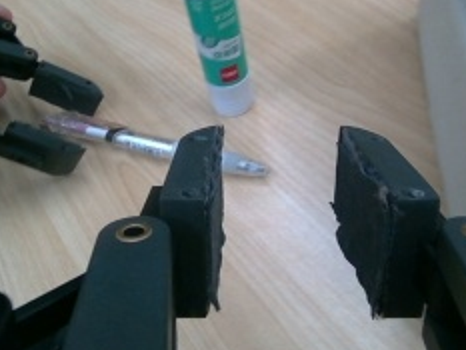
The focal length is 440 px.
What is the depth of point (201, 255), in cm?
7.6
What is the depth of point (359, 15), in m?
0.30
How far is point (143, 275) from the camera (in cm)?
6.0
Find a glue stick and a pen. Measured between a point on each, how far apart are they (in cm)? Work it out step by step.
Glue stick: pixel (217, 25), depth ≈ 20.7 cm
Pen: pixel (153, 143), depth ≈ 24.2 cm
Gap across the image ≈ 6.8 cm
Depth gap = 24.2 - 20.7 = 3.5 cm
Total distance = sqrt(gap across the image^2 + depth gap^2) = sqrt(6.8^2 + 3.5^2) = 7.6 cm
